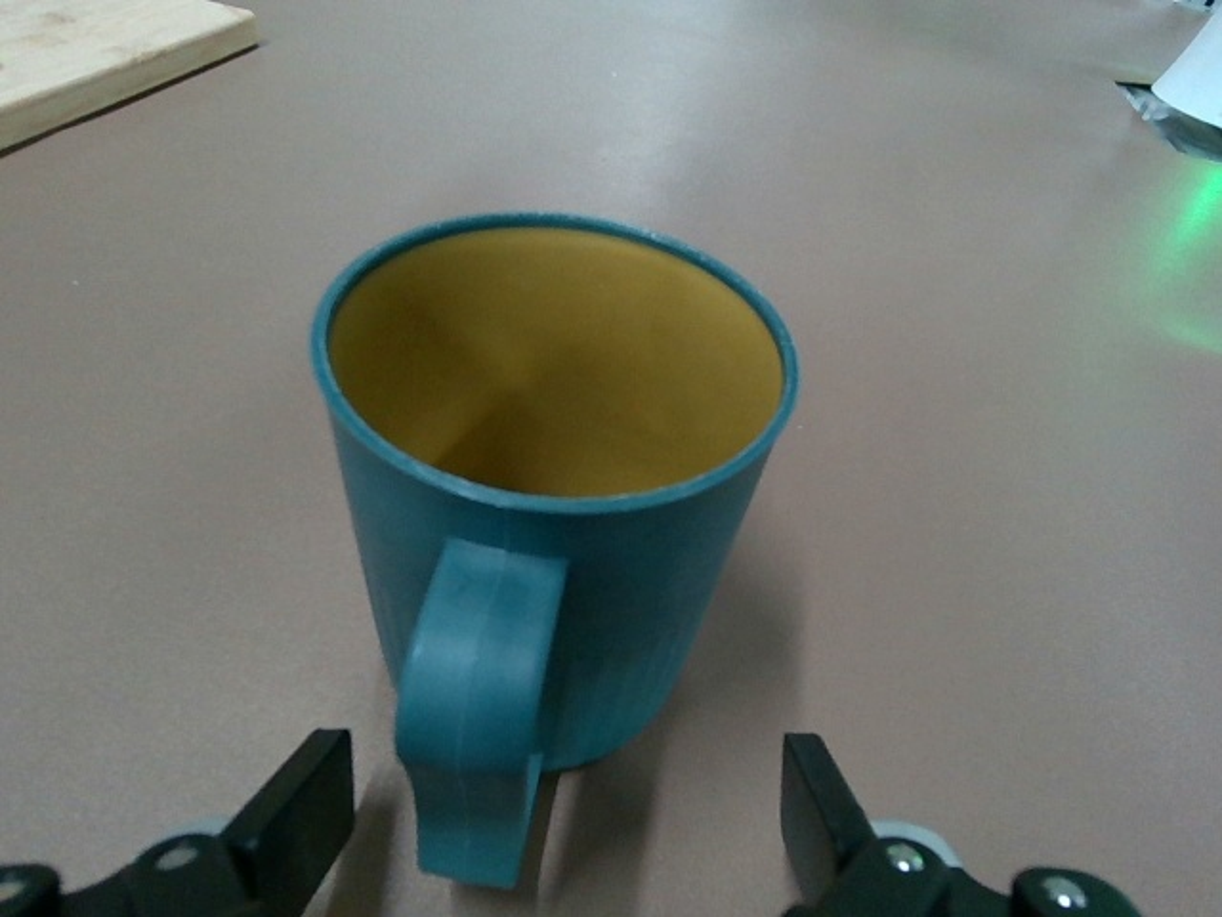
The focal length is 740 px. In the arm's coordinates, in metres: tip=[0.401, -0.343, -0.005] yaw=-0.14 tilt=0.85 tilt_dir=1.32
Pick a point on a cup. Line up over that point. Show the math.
Cup: pixel (558, 390)
Going straight down, the gripper lands at: (570, 746)
Gap right in the picture ≈ -0.009 m
Gap up in the picture ≈ 0.062 m
Picture right, in the arm's axes = (cos(yaw), sin(yaw)) = (cos(-0.14), sin(-0.14)) = (0.990, -0.140)
Picture up, in the arm's axes = (-sin(yaw), cos(yaw)) = (0.140, 0.990)
Move = gap right * picture right + gap up * picture up = -0.009 * (0.990, -0.140) + 0.062 * (0.140, 0.990) = (0.000, 0.063) m
Goal = tip + move = (0.401, -0.343) + (0.000, 0.063) = (0.401, -0.280) m
Distance to move = sqrt(0.000^2 + 0.063^2) = 0.063 m
Lined up already (within 0.02 m)? 0.063 >= 0.02, so no
